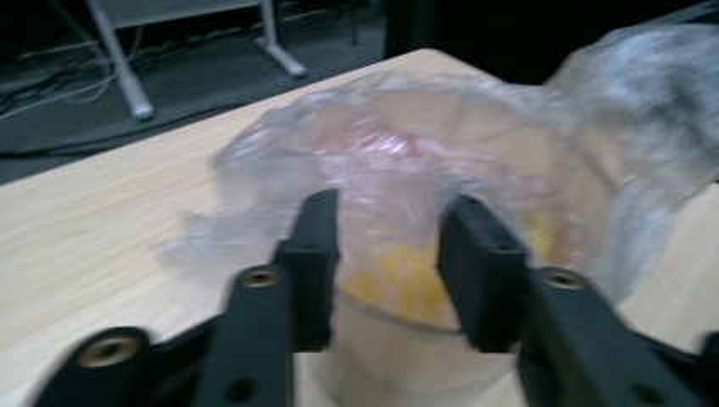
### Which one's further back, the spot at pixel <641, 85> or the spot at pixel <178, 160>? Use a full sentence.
Seen from the camera, of the spot at pixel <641, 85> and the spot at pixel <178, 160> the further one is the spot at pixel <178, 160>.

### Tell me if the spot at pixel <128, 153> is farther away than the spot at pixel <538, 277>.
Yes

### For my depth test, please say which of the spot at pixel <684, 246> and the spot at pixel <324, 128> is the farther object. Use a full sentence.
For the spot at pixel <684, 246> versus the spot at pixel <324, 128>, the deeper object is the spot at pixel <684, 246>.

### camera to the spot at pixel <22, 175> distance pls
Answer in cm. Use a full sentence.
From the lens, the spot at pixel <22, 175> is about 127.0 centimeters away.

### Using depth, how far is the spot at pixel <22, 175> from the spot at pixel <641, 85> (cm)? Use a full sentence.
A straight line from the spot at pixel <22, 175> to the spot at pixel <641, 85> would be 170.7 centimeters long.

